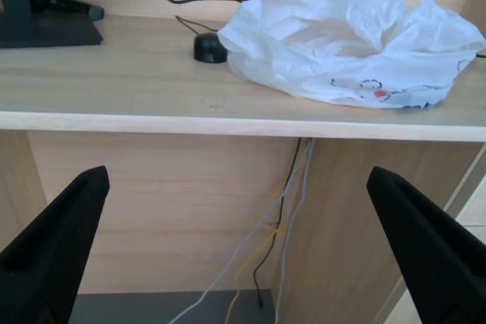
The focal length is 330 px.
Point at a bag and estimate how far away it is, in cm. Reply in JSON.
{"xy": [362, 70], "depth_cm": 35.9}
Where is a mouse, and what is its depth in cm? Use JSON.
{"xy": [210, 52], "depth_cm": 48.9}
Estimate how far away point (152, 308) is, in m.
1.192
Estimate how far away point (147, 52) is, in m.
0.504
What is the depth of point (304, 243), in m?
0.942
